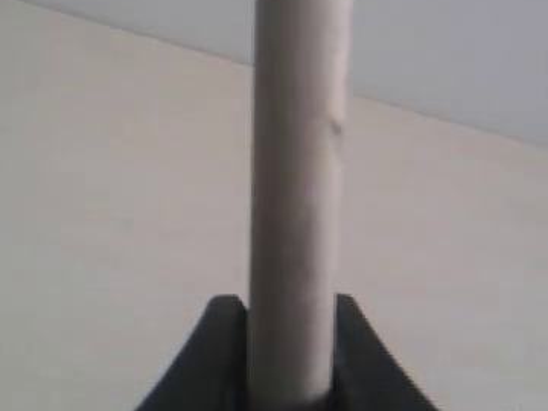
Compute the depth of the spot at 382,108 in camera coordinates. Answer in centimetres. Just the number.
Answer:
51.5
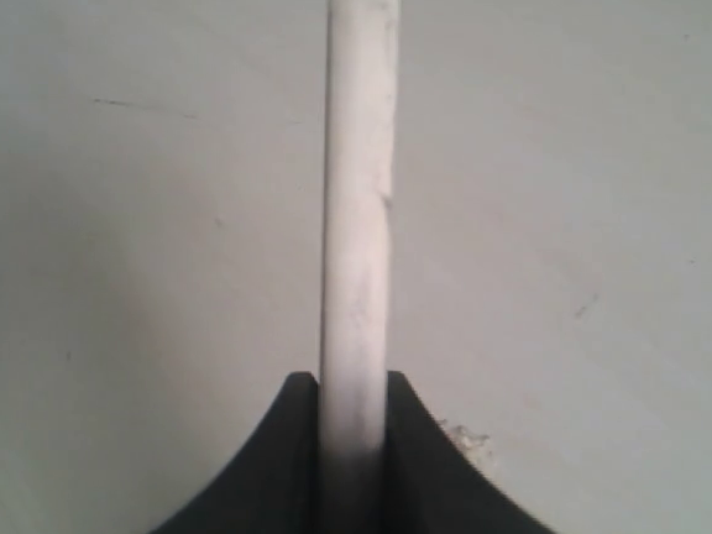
Compute the depth of the spot at 126,52 in camera coordinates. Answer in centimetres. Just the number.
Answer:
36.2
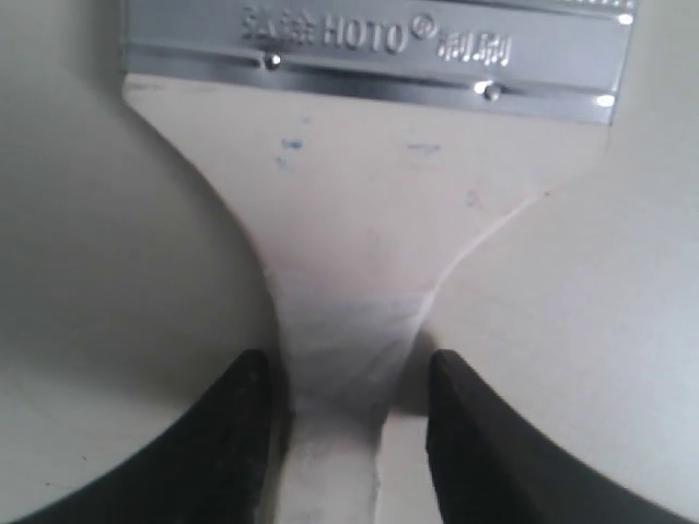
Compute the depth of the spot at 675,69 in camera coordinates. Answer in centimetres. Just the number.
Answer:
11.0
